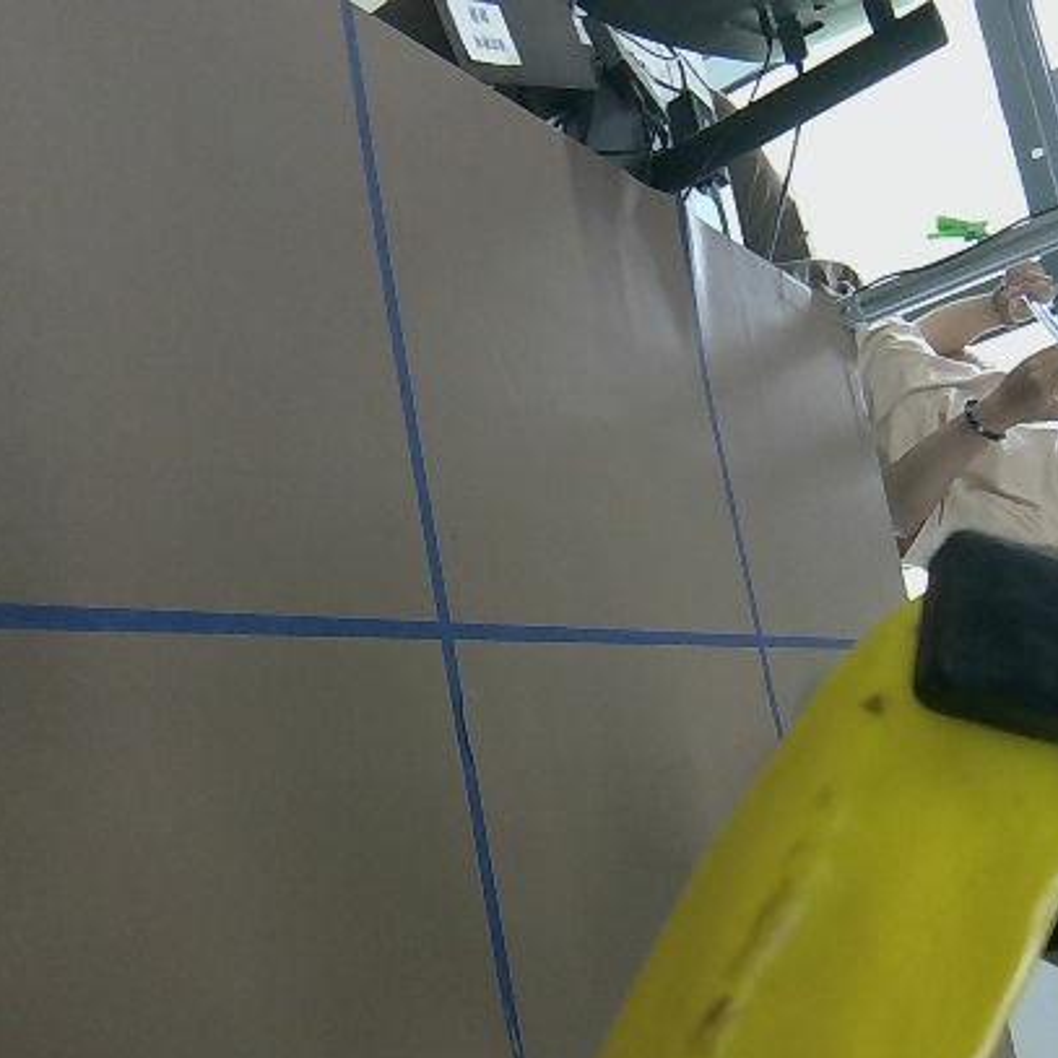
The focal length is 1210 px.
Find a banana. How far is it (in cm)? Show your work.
Pixel: (846, 950)
Edges: (680, 906), (994, 1046)
Span in pixels = sqrt((994 - 680)**2 + (1046 - 906)**2) = 344 px
Real span ~ 3.7 cm
Depth = focal length * real span / span in pixels = 1210 * 3.7 / 344 = 13.0 cm
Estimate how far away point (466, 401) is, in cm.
73.6
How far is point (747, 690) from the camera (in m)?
0.951
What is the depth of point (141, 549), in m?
0.518
